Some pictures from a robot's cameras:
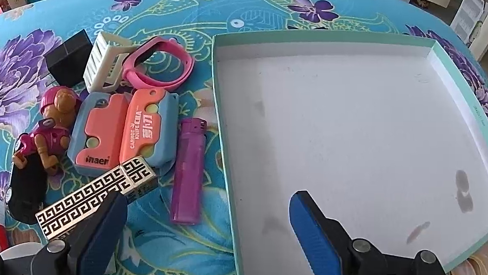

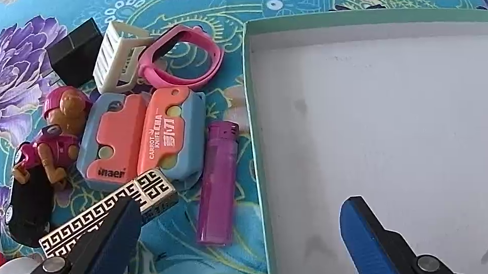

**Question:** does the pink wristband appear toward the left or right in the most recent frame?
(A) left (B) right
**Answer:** (A) left

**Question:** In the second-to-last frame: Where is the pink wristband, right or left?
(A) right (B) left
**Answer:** (B) left

